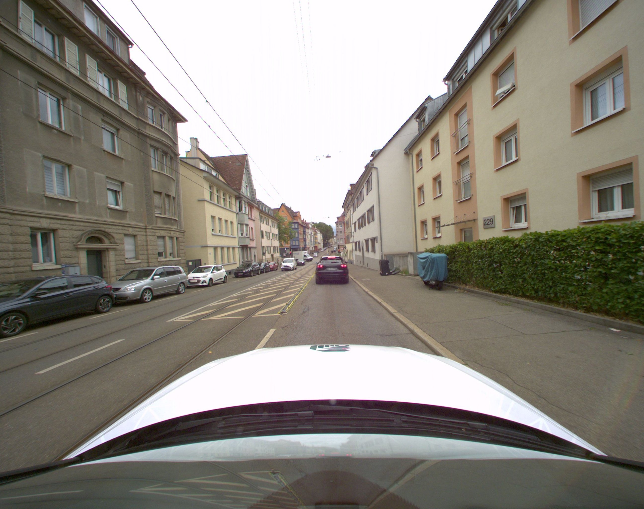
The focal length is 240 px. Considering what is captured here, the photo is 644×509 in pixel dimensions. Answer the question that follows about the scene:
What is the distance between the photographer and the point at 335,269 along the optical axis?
13476 millimetres

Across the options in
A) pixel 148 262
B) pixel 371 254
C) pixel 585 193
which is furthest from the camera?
pixel 371 254

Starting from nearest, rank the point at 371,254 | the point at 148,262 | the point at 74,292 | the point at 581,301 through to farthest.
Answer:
the point at 581,301 < the point at 74,292 < the point at 148,262 < the point at 371,254

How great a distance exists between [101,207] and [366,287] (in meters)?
15.1

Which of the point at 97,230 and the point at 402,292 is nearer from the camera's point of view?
the point at 402,292

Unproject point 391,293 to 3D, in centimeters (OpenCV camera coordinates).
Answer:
(251, 152, 924)

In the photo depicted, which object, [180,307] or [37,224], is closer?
[180,307]

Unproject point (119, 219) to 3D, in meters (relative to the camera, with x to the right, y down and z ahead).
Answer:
(-12.55, -2.01, 14.59)

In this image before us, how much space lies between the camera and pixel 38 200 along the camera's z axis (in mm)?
10471

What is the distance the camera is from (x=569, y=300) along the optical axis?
188 inches

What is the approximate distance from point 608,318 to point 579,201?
4.66 m

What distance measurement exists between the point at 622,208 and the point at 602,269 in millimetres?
3895

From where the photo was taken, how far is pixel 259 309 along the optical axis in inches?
308

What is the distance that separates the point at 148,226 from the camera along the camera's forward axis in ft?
54.6

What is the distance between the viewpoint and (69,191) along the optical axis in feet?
39.4

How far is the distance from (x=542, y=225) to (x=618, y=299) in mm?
5357

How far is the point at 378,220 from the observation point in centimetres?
2056

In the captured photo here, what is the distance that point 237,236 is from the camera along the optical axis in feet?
106

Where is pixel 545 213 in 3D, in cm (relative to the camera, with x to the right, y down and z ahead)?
(736, -132, 810)

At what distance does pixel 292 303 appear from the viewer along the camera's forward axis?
26.4ft

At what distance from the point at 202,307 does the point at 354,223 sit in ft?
96.7

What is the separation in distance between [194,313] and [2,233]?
852 centimetres
